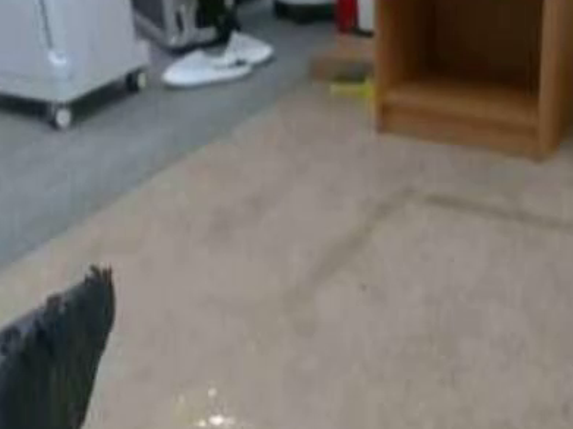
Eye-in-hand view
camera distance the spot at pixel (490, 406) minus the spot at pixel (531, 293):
-19 centimeters
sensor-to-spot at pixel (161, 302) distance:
117 centimeters
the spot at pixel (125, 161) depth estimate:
169 centimeters
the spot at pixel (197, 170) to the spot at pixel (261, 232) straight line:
32 centimeters
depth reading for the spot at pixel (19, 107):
211 centimeters
